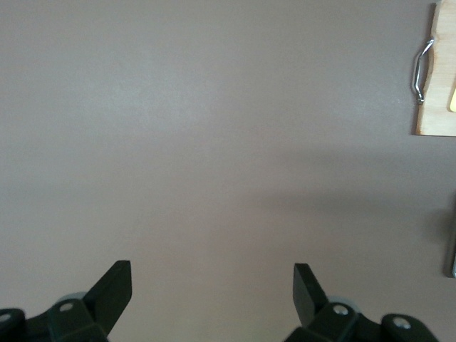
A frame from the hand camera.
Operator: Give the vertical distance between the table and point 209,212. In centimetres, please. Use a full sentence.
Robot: Point 209,212 is 0.0 centimetres above the table.
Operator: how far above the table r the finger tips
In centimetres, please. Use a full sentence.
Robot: To bring its tips level with the table, the hand must descend 41.1 centimetres.
